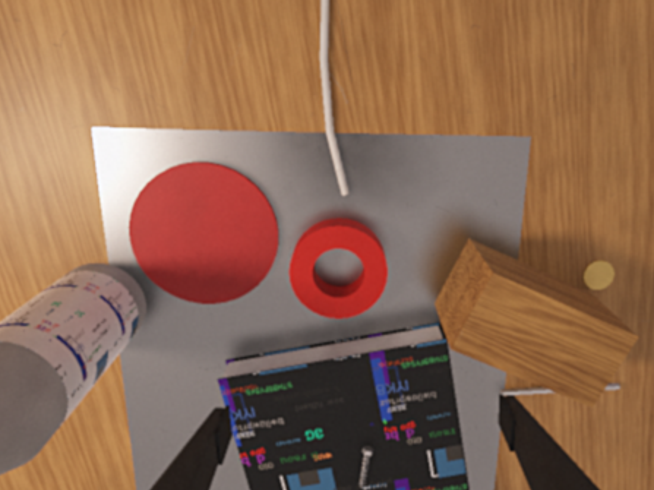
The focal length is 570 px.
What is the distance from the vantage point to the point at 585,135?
33.6cm

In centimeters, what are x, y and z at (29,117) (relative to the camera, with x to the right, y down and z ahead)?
(-17.2, -7.4, 34.7)

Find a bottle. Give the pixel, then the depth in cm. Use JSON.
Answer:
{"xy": [16, 383], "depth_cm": 25.2}

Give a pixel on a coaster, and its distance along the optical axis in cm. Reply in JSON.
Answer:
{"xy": [204, 233], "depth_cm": 36.0}

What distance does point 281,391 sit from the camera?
366 millimetres

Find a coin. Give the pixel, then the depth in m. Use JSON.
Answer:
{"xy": [599, 275], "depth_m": 0.360}

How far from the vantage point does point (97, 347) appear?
310 mm

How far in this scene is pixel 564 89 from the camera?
32.9 centimetres

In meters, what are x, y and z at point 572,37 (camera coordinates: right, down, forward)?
(0.143, -0.121, 0.320)

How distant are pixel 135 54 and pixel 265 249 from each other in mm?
134

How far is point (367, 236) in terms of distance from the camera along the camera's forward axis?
1.116 feet

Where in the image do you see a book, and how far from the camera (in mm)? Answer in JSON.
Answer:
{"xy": [346, 411], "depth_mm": 369}

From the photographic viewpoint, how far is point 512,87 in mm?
329

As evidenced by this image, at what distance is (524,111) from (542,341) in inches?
5.37

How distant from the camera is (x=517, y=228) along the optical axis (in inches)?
13.96

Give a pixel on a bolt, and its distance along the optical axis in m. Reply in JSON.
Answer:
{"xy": [365, 467], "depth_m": 0.376}

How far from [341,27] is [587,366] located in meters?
0.238

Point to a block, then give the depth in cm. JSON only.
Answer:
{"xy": [531, 325], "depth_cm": 30.4}

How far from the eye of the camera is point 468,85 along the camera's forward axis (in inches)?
13.01

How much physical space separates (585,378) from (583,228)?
0.318ft
